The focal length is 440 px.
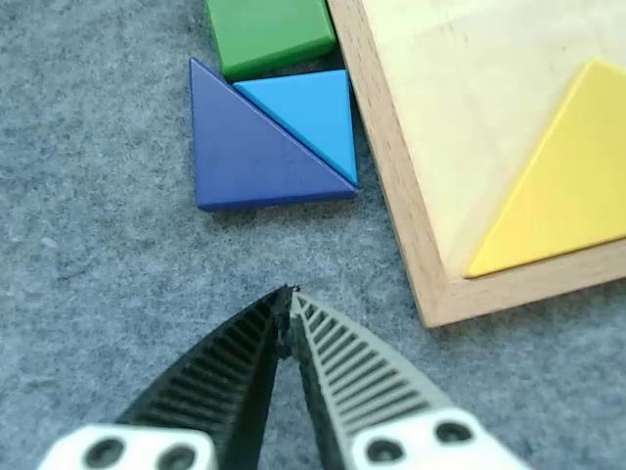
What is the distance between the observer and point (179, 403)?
85 millimetres

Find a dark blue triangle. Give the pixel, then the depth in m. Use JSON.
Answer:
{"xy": [245, 162], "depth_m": 0.127}

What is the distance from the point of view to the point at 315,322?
109 mm

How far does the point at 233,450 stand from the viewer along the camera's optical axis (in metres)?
0.078

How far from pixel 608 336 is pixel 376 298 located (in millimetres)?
64

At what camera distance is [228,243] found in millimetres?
136

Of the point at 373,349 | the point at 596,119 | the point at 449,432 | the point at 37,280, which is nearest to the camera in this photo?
the point at 449,432

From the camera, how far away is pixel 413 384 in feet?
0.281

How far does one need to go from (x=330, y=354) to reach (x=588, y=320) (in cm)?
7.7

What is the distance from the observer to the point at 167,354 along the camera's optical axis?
0.449ft

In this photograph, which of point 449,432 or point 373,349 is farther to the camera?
point 373,349

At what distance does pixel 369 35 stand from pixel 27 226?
0.123 metres

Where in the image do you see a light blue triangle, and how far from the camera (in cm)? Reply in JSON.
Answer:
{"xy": [307, 107], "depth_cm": 12.6}

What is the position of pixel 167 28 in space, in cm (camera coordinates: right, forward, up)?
(-4.7, 14.3, 6.7)

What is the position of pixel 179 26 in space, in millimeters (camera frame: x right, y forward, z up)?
(-43, 143, 67)

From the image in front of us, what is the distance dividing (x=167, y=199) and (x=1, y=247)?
0.059 m

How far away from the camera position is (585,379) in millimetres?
122

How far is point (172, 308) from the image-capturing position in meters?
0.137

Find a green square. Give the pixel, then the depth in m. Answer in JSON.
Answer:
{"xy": [270, 29], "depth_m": 0.130}
